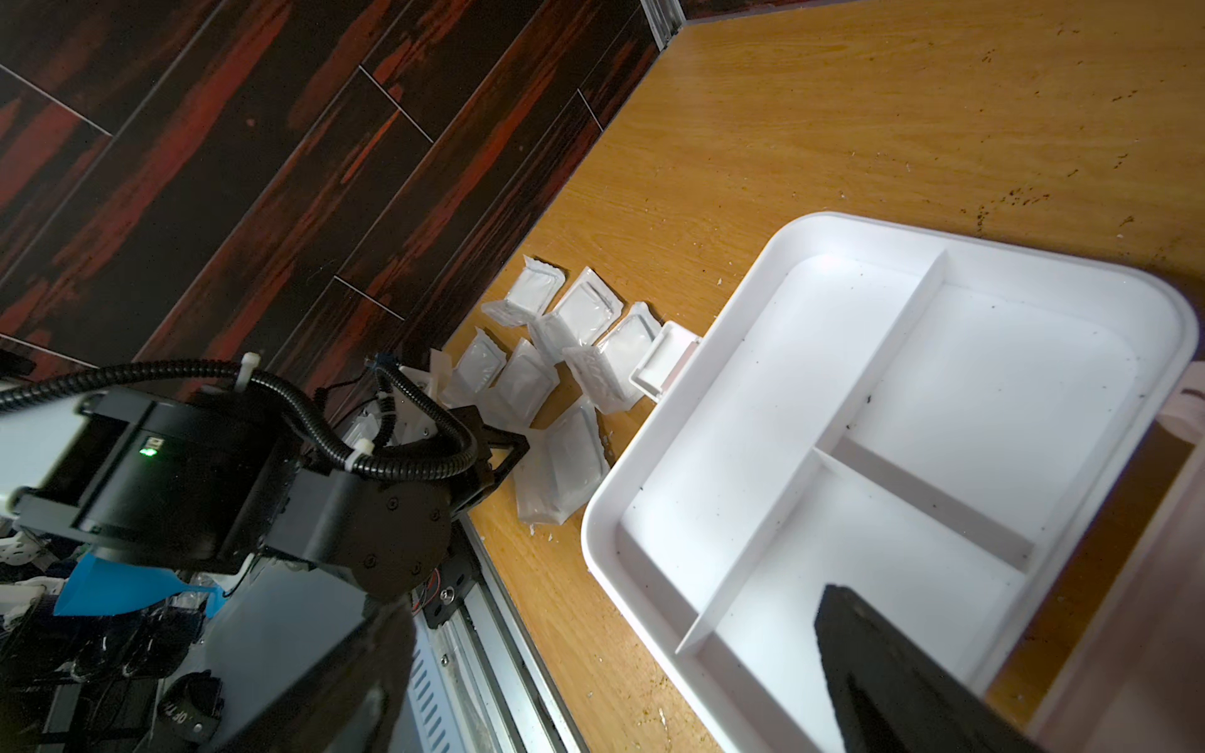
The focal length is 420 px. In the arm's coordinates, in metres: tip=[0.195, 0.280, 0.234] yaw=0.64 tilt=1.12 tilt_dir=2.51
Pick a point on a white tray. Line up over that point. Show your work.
White tray: at (956, 374)
Going straight down, the gripper lands at: (759, 640)
Gap right in the image ≈ 0.101 m
Gap up in the image ≈ 0.089 m
Image right, in the arm's axes = (cos(yaw), sin(yaw)) = (cos(0.64), sin(0.64)) = (0.802, 0.597)
Image up, in the arm's axes = (-sin(yaw), cos(yaw)) = (-0.597, 0.802)
Move = gap right · image right + gap up · image up = 0.101 · (0.802, 0.597) + 0.089 · (-0.597, 0.802) = (0.028, 0.132) m
Target = tip + move = (0.195, 0.280) + (0.028, 0.132) = (0.223, 0.412) m
Distance to move = √(0.028² + 0.132²) = 0.135 m
Lined up before moving (within 0.02 m)? 0.135 ≥ 0.02, so no
